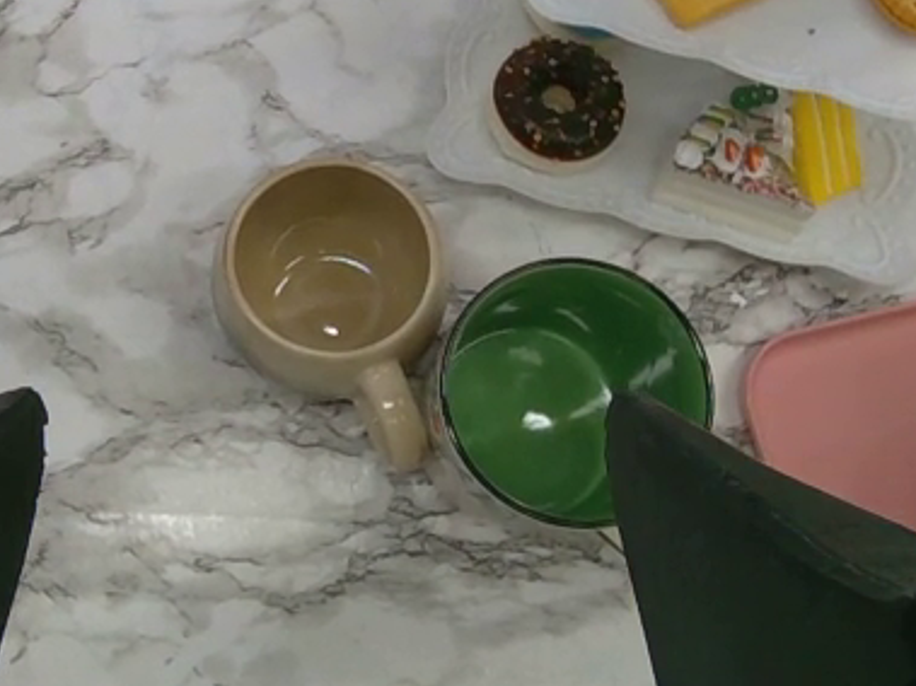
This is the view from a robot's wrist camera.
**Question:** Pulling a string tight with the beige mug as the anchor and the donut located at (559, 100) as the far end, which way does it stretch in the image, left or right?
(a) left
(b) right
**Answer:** b

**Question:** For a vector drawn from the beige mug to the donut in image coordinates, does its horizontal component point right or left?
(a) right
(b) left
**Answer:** a

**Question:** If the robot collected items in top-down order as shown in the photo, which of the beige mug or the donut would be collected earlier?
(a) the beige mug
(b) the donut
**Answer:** b

